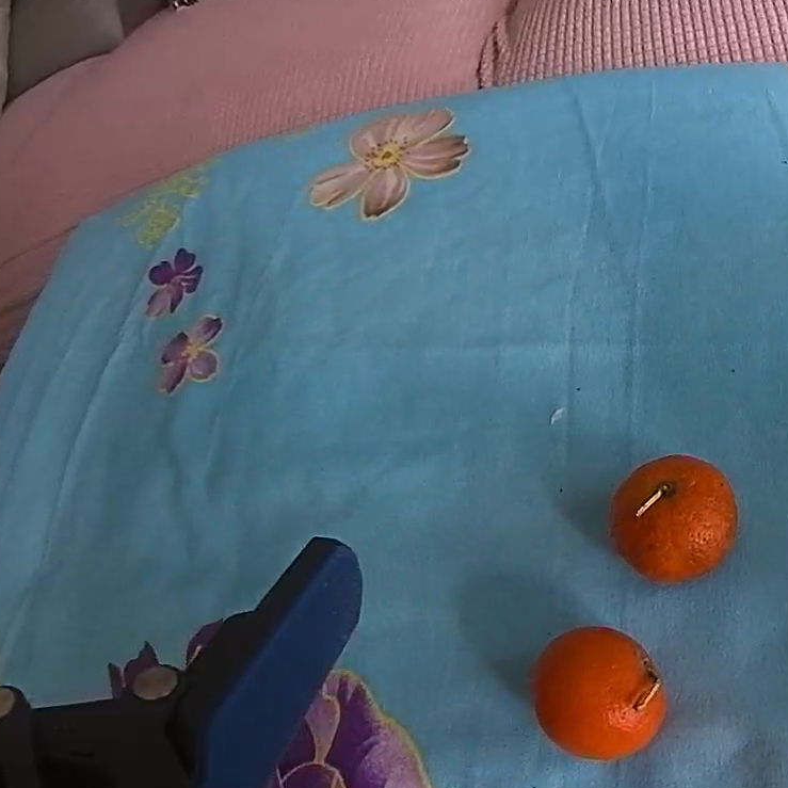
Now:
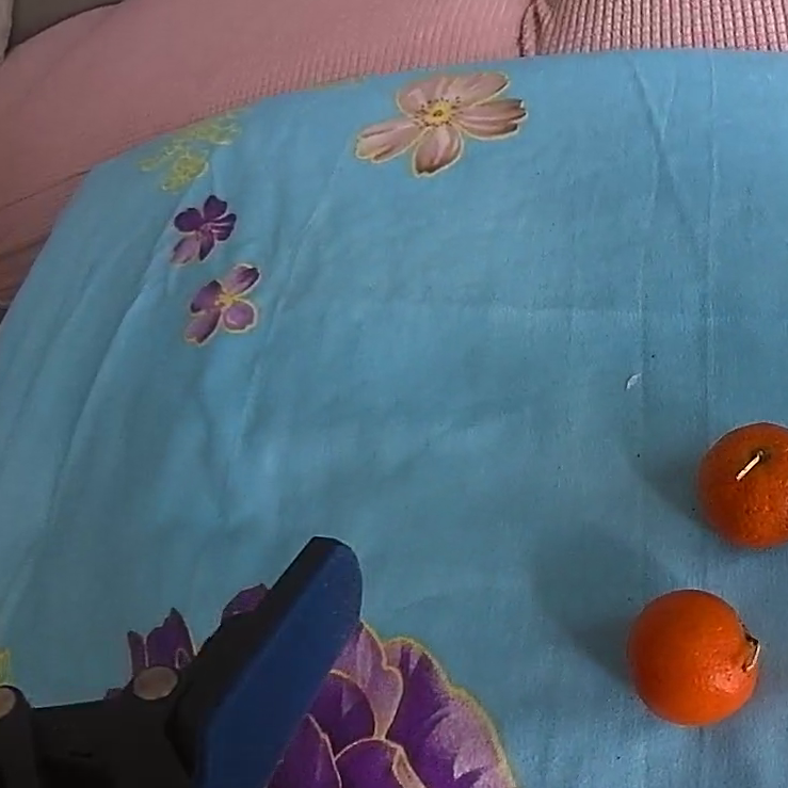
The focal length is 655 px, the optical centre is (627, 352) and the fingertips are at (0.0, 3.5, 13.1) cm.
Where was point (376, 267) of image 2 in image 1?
[324, 313]
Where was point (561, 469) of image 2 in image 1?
[487, 506]
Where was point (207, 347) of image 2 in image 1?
[175, 396]
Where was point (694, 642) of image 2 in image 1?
[589, 679]
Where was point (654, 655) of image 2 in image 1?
[552, 691]
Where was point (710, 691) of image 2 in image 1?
[606, 728]
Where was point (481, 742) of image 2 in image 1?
[408, 769]
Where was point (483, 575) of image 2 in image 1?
[414, 610]
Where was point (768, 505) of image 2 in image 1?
[671, 541]
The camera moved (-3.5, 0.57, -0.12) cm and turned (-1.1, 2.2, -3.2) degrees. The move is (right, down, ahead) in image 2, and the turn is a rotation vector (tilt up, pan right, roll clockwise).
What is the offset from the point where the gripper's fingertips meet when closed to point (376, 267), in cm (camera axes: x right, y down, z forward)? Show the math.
Match in image 1: (324, 313)
Lens distortion: too large to triangulate
Depth ≈ 25.6 cm
Right of the camera ≈ -10.4 cm
Down from the camera ≈ -3.5 cm
From the fingertips = (right, down, depth) − fingertips = (-10.4, -3.5, 25.6) − (0.0, 3.5, 13.1) = (-10.4, -7.0, 12.5) cm
Would the fingertips close on that exact spot? no
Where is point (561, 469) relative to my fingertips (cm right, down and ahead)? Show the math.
Match in image 1: (487, 506)
Lens distortion: small
With the camera's turn undone = (487, 506) rotated by (1.1, -2.2, 3.2) degrees = (453, 485)
Parallax in x = 453 − 561 = -108 px
Pixels from centre = 453 − 627 = -174 px
Depth = (focal length × move right − pixels from centre × move ahead) / parallax = (655 × (-3.5) − (-174) × (-0.12)) / (-108) = (-2292.5 − 20.88) / (-108) = -2313.38 / (-108) = 21.4 cm
Right of the camera = (x − centre x) × depth / focal length = (561 − 627) × 21.4 / 655 = -2.2 cm
Down from the camera = (y − centre y) × depth / focal length = (469 − 352) × 21.4 / 655 = 3.8 cm
From the fingertips = (right, down, depth) − fingertips = (-2.2, 3.8, 21.4) − (0.0, 3.5, 13.1) = (-2.2, 0.3, 8.3) cm
Would the fingertips close on that exact spot? no
